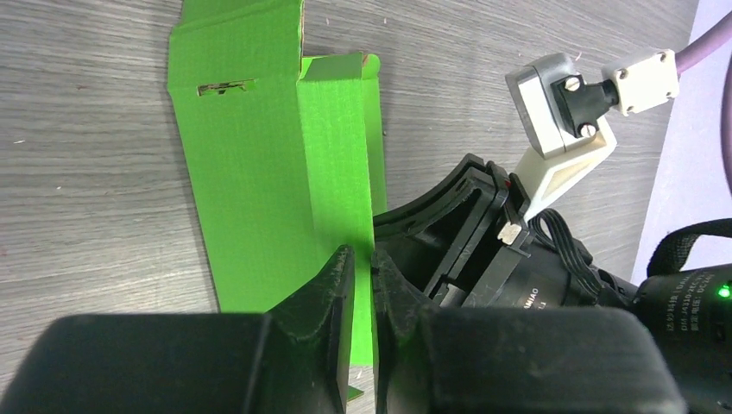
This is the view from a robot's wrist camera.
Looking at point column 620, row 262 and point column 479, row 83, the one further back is point column 620, row 262.
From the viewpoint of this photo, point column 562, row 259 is 7.2 inches away.
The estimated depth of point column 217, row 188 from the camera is 6.8 inches.
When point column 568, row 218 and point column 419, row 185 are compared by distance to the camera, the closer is point column 419, row 185.
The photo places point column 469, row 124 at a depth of 12.0 inches.
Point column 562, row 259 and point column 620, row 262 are 20.6 inches apart.
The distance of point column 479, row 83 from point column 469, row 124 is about 1.3 inches.
